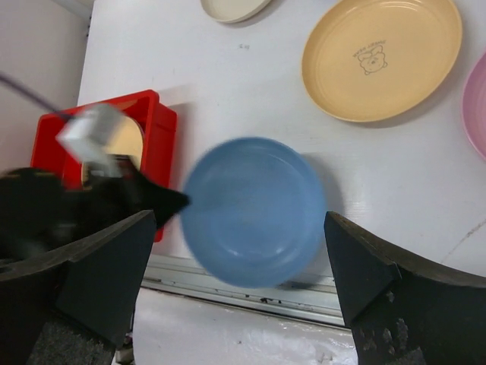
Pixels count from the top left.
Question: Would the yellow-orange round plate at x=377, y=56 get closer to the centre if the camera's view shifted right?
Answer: Yes

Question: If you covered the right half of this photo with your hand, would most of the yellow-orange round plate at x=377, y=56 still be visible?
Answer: No

